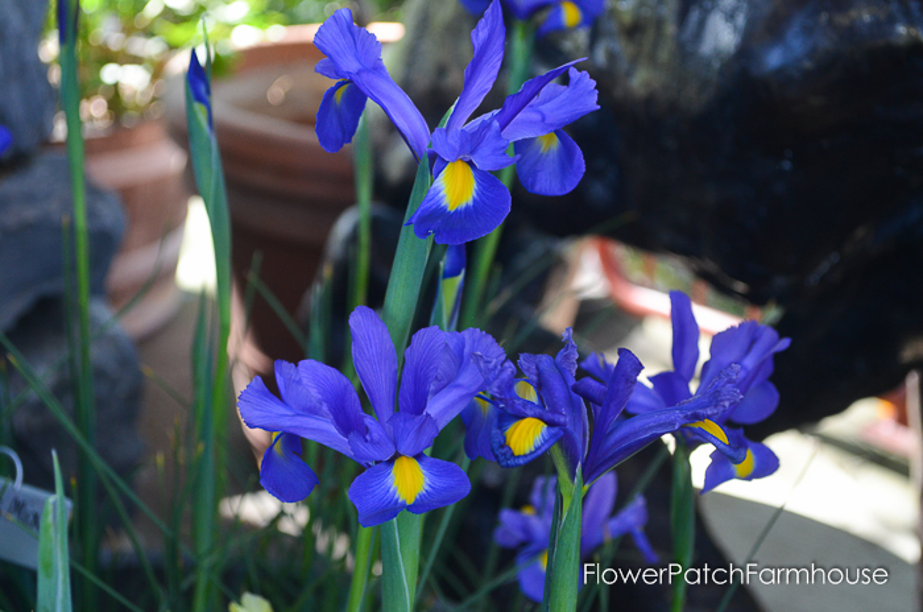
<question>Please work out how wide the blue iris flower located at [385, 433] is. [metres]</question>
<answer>0.089 meters</answer>
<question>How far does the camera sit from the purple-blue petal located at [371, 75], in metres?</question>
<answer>0.453 meters</answer>
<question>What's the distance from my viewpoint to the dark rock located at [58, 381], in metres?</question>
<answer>0.918 meters</answer>
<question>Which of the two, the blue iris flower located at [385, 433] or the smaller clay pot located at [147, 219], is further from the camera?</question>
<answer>the smaller clay pot</answer>
